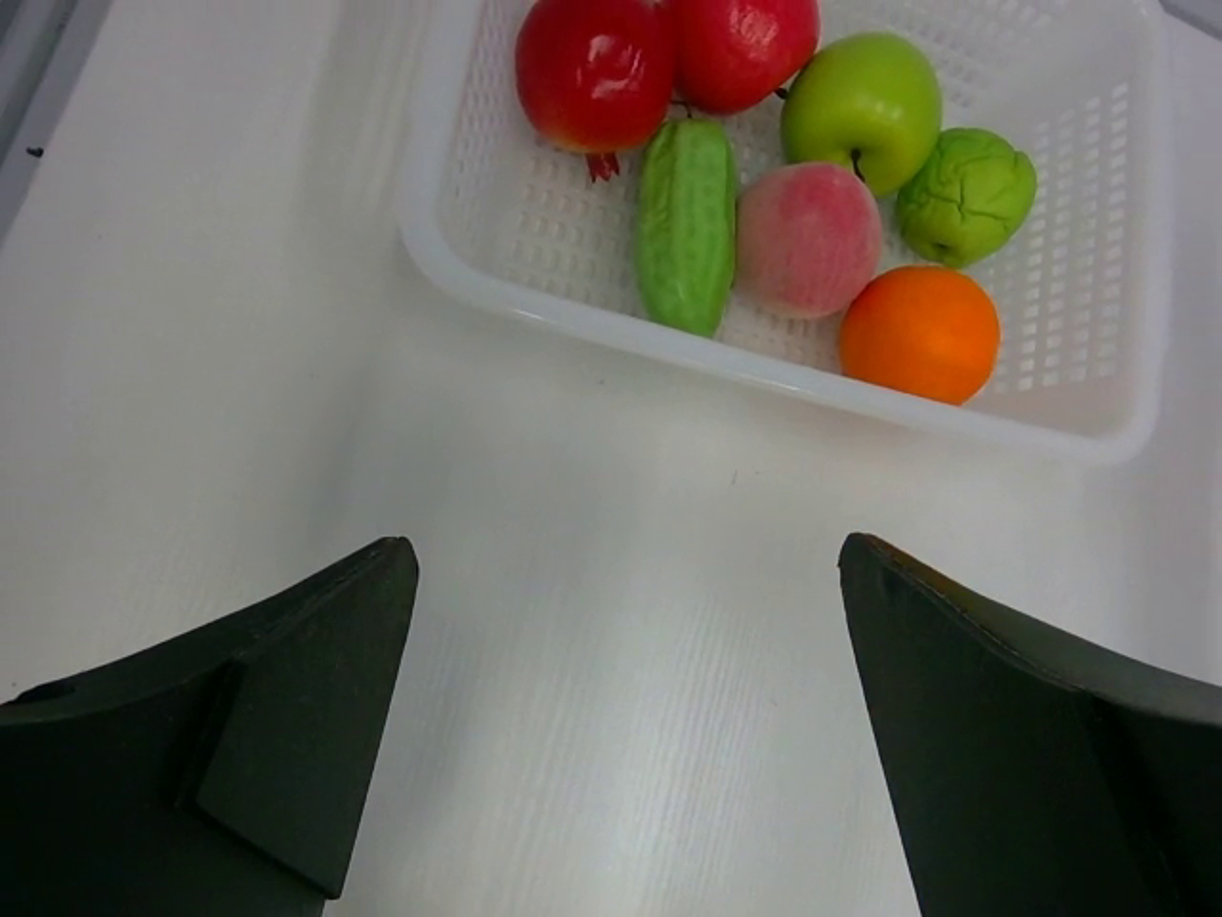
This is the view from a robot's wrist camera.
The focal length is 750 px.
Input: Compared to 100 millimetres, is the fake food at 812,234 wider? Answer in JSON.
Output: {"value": false}
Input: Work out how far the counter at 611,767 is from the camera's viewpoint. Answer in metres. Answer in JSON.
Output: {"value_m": 0.356}
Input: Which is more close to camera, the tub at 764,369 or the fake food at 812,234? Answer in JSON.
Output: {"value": "tub"}
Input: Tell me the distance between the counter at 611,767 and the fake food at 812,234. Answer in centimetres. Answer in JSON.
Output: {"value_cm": 26.7}
